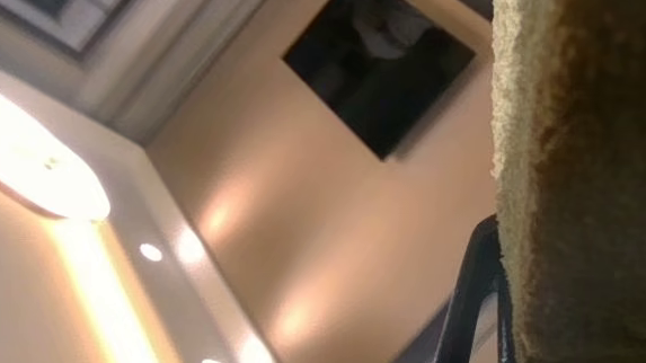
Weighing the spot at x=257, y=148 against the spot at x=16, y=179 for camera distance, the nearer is the spot at x=16, y=179.
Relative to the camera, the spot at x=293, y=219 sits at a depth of 4.0 m.
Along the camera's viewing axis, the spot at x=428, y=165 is 3.6 m out.
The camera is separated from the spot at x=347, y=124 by 4.0 m.
